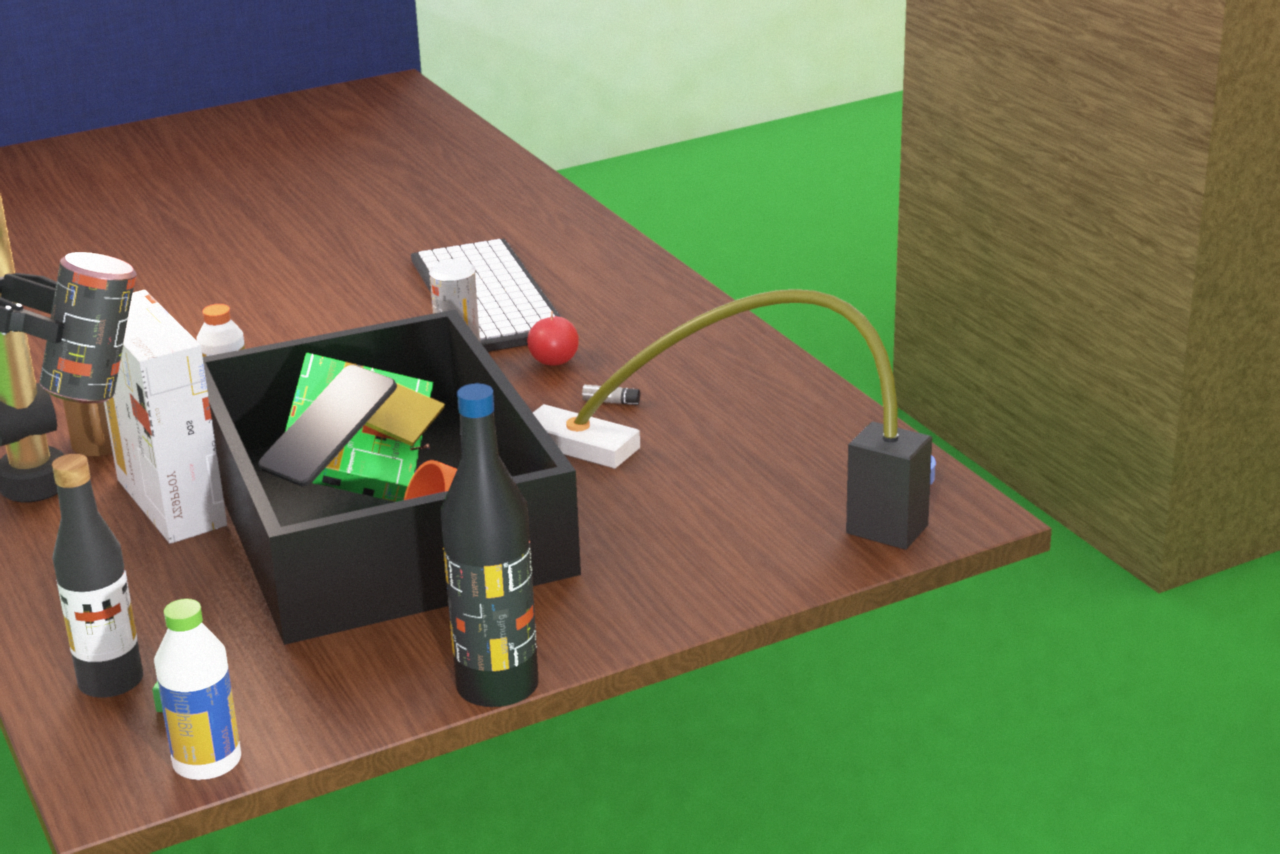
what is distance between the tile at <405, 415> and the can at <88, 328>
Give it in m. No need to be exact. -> 0.4 m.
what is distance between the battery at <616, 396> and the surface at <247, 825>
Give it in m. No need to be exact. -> 0.9 m.
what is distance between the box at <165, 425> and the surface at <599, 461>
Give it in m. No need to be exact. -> 0.5 m.
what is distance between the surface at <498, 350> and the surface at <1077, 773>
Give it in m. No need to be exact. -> 1.0 m.
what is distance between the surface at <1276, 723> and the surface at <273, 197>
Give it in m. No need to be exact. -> 1.6 m.
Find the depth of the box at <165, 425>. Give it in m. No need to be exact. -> 2.0 m.
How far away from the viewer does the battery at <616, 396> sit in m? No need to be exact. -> 2.3 m.
